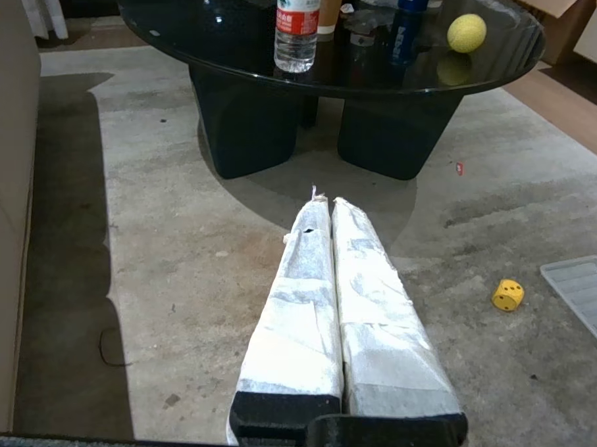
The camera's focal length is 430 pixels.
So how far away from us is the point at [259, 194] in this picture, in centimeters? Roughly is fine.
approx. 111 centimeters
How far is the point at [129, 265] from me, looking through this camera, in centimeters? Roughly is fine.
approx. 91 centimeters
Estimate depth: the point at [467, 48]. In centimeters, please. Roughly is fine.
approx. 78 centimeters
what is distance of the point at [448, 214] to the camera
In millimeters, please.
approx. 1123 millimeters
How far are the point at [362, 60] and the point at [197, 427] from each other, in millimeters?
approx. 685 millimeters
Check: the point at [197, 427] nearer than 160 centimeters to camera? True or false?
true
